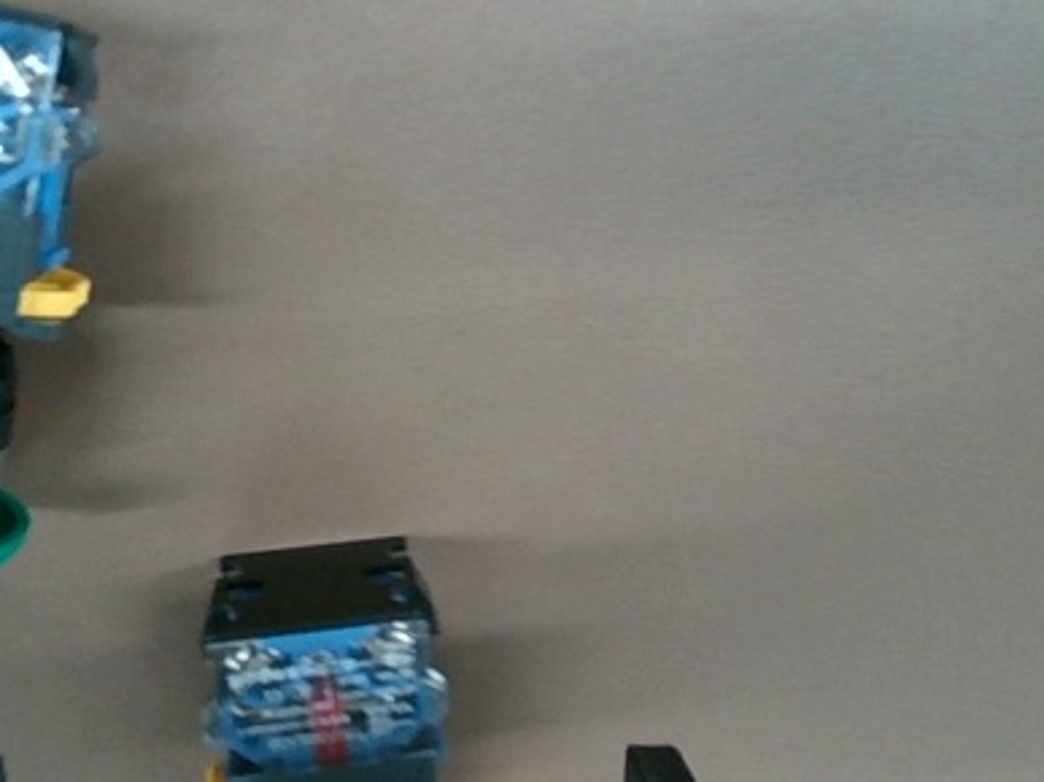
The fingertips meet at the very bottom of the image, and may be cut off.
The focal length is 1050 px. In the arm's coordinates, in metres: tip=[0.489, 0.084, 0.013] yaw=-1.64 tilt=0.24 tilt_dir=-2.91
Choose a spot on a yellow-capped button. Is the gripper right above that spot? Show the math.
Yellow-capped button: pixel (330, 756)
Where the gripper would land: (323, 773)
Gap right in the image ≈ 0.002 m
Gap up in the image ≈ 0.006 m
Image right, in the arm's axes = (cos(yaw), sin(yaw)) = (cos(-1.64), sin(-1.64)) = (-0.069, -0.998)
Image up, in the arm's axes = (-sin(yaw), cos(yaw)) = (0.998, -0.069)
Move = gap right × image right + gap up × image up = 0.002 × (-0.069, -0.998) + 0.006 × (0.998, -0.069) = (0.006, -0.002) m
Target = tip + move = (0.489, 0.084) + (0.006, -0.002) = (0.495, 0.082) m
Length of the move = √(0.006² + (-0.002)²) = 0.006 m
Lined up (within 0.02 m)? 0.006 < 0.02, so yes
